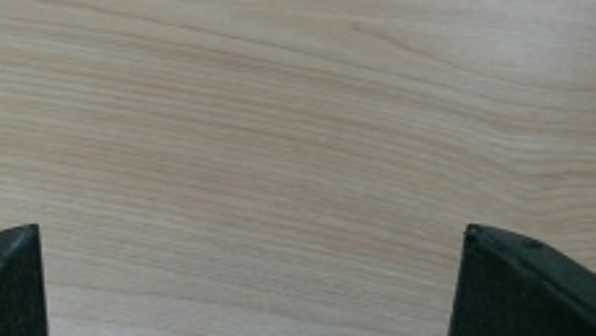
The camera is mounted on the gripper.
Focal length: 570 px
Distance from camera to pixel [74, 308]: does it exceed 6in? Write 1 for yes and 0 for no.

0

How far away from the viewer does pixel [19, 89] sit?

6.3in.

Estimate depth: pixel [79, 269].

5.2in.

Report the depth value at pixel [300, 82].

6.8in.

